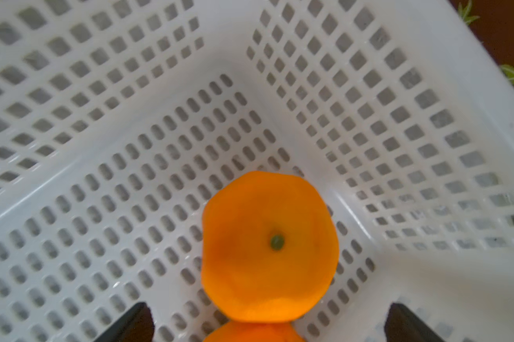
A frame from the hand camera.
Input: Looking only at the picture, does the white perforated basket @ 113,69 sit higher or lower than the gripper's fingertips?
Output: Higher
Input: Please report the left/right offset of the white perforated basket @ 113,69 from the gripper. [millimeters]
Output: Left by 82 mm
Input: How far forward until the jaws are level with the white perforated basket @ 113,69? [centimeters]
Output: 8.2 cm
